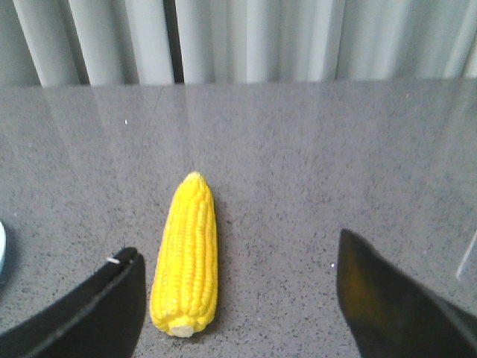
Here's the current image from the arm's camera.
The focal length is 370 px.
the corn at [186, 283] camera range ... 27.5 cm
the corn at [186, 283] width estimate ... 4.9 cm
